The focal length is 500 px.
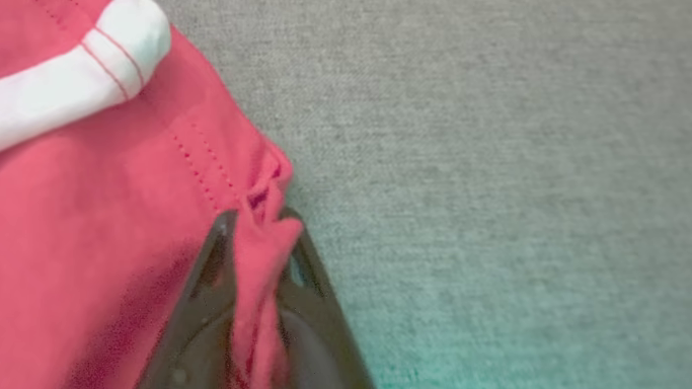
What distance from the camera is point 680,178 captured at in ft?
0.384

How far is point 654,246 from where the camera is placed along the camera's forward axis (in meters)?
0.107

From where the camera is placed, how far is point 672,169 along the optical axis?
0.387 ft

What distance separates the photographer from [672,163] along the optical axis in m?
0.119
